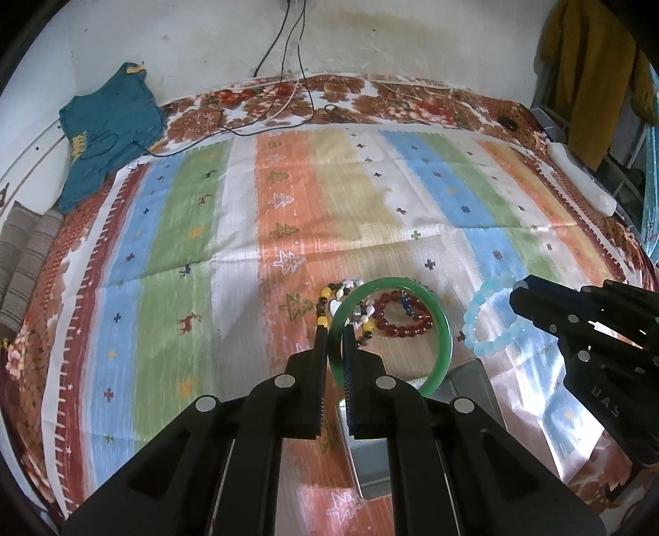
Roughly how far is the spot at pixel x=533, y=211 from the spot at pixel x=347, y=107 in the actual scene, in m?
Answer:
0.602
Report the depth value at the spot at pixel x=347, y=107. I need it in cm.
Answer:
66.1
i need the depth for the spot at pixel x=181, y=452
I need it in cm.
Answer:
4.6
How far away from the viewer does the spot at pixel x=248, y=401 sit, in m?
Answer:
0.068
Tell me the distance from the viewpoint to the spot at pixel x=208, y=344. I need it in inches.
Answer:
10.1
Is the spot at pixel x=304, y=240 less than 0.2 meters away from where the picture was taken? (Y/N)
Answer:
N
